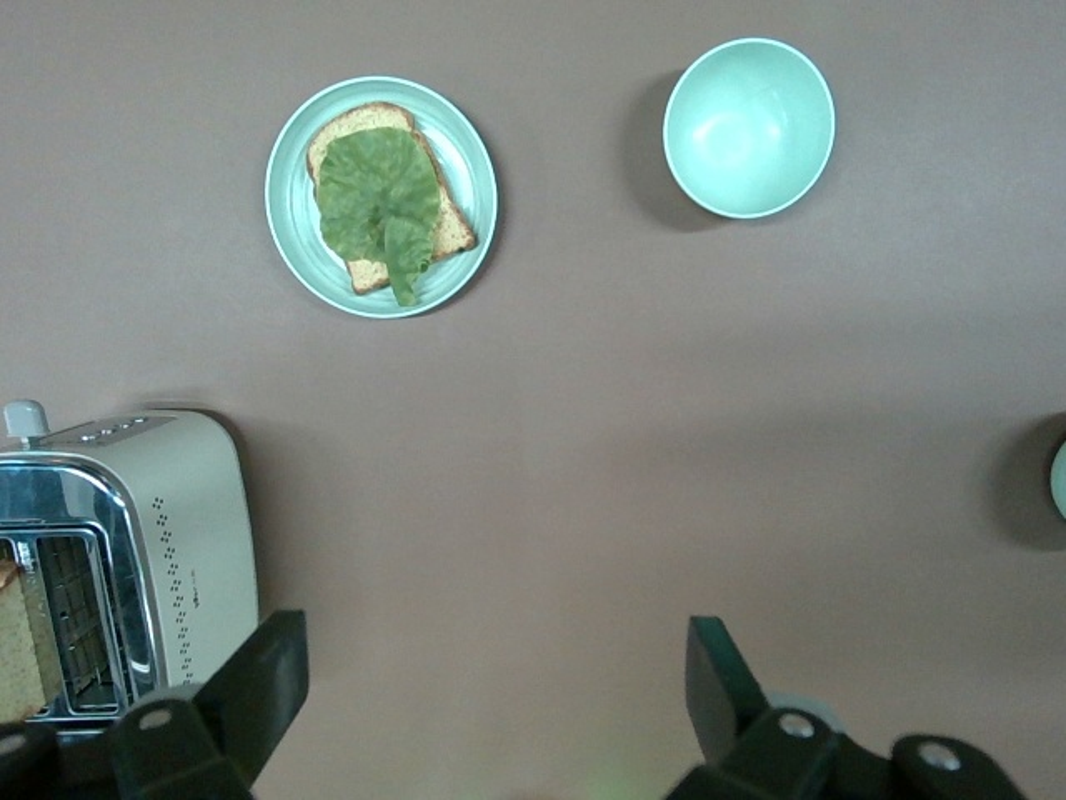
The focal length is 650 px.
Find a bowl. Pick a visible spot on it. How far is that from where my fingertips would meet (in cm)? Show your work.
Where the fingertips would meet: pixel (497, 651), depth ≈ 16.4 cm
Bowl: pixel (750, 125), depth ≈ 54.6 cm
Ahead = object depth − fingertip depth = 54.6 − 16.4 = 38.2 cm
Right of the fingertips ≈ 19.1 cm
Down from the fingertips ≈ -30.2 cm
Straight-line distance = √(ahead² + right² + down²) = √(38.2² + 19.1² + (-30.2)²) = 52.3 cm
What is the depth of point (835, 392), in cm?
59.8
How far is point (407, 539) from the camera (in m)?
0.633
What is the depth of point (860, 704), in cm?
65.7
